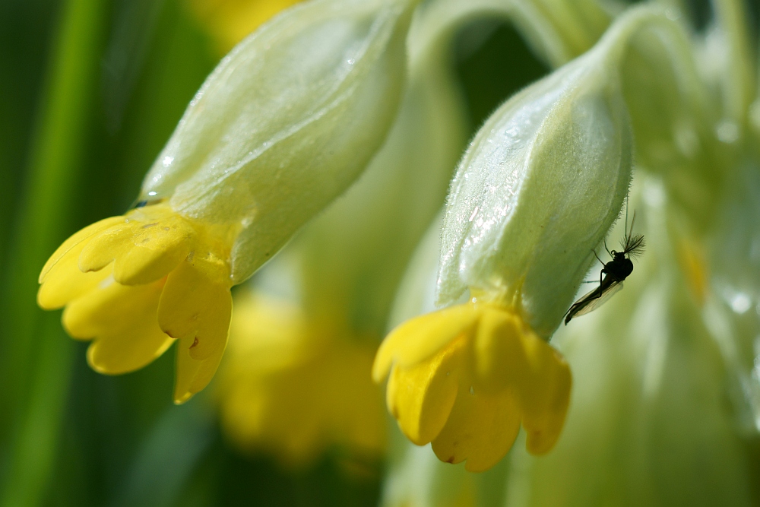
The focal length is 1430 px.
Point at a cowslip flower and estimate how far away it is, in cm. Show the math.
Location: (513, 267)
Edge pixels: (443, 459), (613, 27)
Apparent span = √((613 − 443)² + (459 − 27)²) = 464 px
Physical span ≈ 2.1 cm
Depth = focal length × physical span / apparent span = 1430 × 2.1 / 464 = 6.5 cm
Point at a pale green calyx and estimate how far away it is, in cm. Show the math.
Location: (538, 193)
Edge pixels: (490, 298), (604, 47)
Apparent span = √((604 − 490)² + (298 − 47)²) = 276 px
Physical span ≈ 1.3 cm
Depth = focal length × physical span / apparent span = 1430 × 1.3 / 276 = 6.7 cm
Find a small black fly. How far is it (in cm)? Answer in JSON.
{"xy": [610, 274], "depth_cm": 6.8}
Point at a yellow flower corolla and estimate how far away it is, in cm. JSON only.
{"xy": [145, 292], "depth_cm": 7.0}
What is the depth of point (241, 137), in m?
0.071
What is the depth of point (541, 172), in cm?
6.6
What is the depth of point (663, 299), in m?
0.081
